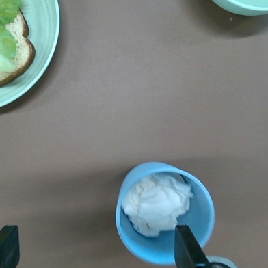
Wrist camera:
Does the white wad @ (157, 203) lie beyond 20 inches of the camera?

no

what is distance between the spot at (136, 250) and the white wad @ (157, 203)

around 2.0 inches

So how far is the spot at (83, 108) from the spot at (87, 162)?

around 2.5 inches

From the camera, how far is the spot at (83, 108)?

around 12.0 inches

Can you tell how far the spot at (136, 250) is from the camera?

around 8.8 inches

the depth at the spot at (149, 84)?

around 12.2 inches

